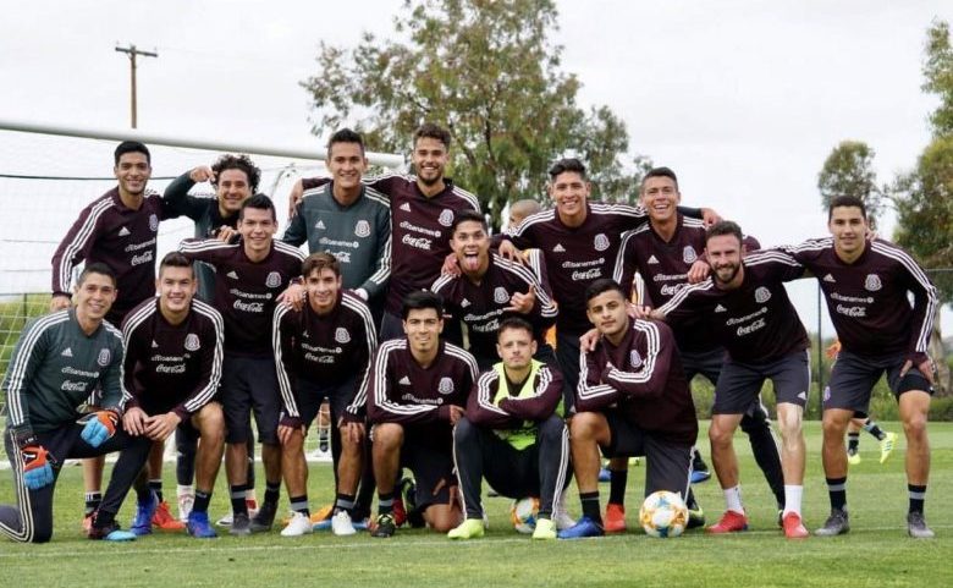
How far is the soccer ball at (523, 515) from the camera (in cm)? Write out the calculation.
Edges: (525, 498), (525, 533)
True size ~ 21.5 cm
Size in pixels = 533 - 498 = 35 px
Focal length ~ 1520 px
Depth = focal length * true size / size in pixels = 1520 * 21.5 / 35 = 933.7 cm
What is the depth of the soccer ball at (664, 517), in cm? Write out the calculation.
Edges: (639, 515), (689, 515)
True size ~ 28.5 cm
Size in pixels = 689 - 639 = 50 px
Depth = focal length * true size / size in pixels = 1520 * 28.5 / 50 = 866.4 cm
